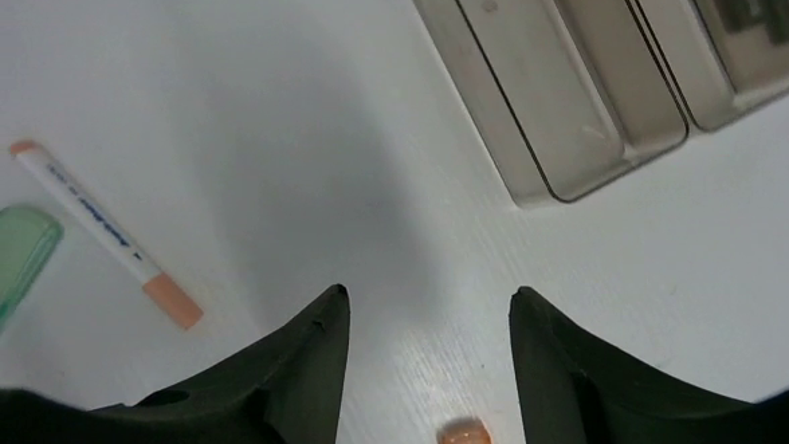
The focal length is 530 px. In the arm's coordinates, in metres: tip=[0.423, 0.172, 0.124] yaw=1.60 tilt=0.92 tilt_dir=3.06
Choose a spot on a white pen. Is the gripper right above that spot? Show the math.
White pen: pixel (28, 152)
Spot straight below the gripper: (396, 278)
Error right in the image ≈ -0.181 m
Error up in the image ≈ 0.065 m
Image right, in the arm's axes = (cos(yaw), sin(yaw)) = (cos(1.60), sin(1.60)) = (-0.029, 1.000)
Image up, in the arm's axes = (-sin(yaw), cos(yaw)) = (-1.000, -0.029)
Move = error right * image right + error up * image up = -0.181 * (-0.029, 1.000) + 0.065 * (-1.000, -0.029) = (-0.060, -0.183) m
New position = tip + move = (0.423, 0.172) + (-0.060, -0.183) = (0.363, -0.011) m
Length of the move = sqrt((-0.060)^2 + (-0.183)^2) = 0.193 m
Lined up (within 0.02 m)? 0.193 >= 0.02, so no
